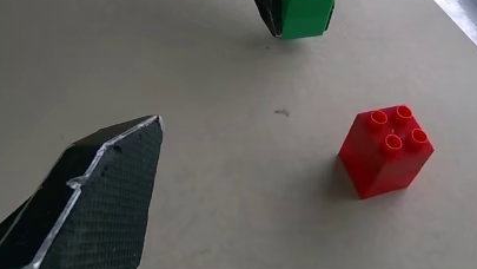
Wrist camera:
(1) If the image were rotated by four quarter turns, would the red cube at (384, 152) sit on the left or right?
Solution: Right.
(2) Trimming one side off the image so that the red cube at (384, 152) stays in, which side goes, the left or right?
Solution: Left.
